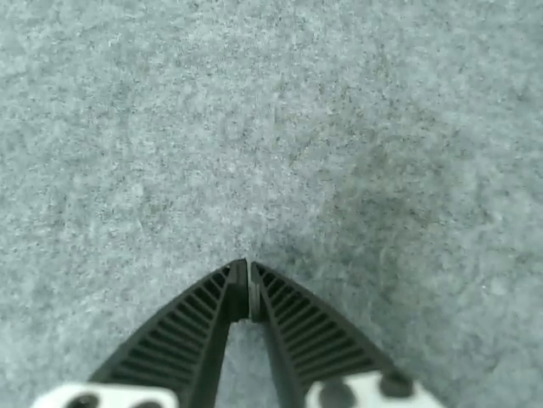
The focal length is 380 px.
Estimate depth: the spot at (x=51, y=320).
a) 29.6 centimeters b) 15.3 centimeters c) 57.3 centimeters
b
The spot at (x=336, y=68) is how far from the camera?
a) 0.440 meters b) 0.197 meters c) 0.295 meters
b
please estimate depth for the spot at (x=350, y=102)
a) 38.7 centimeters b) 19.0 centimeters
b
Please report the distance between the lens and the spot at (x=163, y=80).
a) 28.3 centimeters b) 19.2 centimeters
b
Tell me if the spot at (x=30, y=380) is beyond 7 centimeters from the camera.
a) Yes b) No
a
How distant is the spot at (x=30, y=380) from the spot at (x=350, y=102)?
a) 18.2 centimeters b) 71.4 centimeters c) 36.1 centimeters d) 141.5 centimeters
a
